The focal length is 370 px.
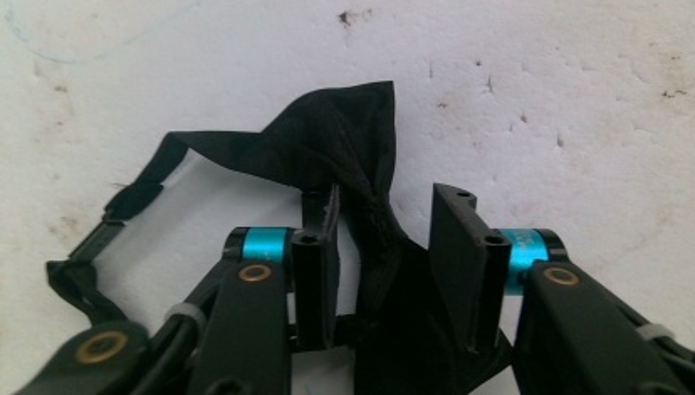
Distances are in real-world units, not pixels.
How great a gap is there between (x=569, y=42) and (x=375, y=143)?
0.086 m

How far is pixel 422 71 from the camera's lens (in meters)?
0.131

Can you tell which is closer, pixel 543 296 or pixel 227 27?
pixel 543 296

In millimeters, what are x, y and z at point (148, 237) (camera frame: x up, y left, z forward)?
(-14, 71, 129)

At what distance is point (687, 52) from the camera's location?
0.404ft

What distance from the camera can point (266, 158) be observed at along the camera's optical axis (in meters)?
0.118

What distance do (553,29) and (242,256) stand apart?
0.430 ft

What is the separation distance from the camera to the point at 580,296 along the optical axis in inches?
2.46

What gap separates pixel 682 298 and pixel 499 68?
9.3 cm

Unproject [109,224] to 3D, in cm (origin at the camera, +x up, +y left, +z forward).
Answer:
(-0.9, 8.3, 12.7)

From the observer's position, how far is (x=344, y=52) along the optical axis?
5.32 inches

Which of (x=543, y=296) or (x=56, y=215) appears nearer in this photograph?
(x=543, y=296)

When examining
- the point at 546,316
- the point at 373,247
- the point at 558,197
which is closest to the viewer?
the point at 546,316

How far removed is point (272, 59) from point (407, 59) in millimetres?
50

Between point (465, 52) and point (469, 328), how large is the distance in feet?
0.322

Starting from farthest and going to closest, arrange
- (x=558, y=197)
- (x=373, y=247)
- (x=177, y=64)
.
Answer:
1. (x=177, y=64)
2. (x=558, y=197)
3. (x=373, y=247)

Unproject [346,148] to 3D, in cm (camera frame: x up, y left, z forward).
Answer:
(1.3, 0.0, 9.8)

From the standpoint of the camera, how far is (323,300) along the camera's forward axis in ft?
0.244

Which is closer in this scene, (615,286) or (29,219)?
(615,286)

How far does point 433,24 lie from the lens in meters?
0.134

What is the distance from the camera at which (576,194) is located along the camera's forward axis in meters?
0.119

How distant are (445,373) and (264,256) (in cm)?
5.1

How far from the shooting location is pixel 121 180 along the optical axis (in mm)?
134
